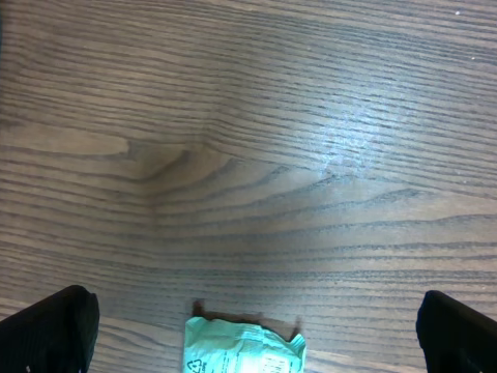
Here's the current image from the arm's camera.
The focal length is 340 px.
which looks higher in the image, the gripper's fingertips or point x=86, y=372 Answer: the gripper's fingertips
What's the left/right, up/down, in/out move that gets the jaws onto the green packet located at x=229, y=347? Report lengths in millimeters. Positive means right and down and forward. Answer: -14, +110, +73
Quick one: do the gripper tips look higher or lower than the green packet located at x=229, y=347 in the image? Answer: higher
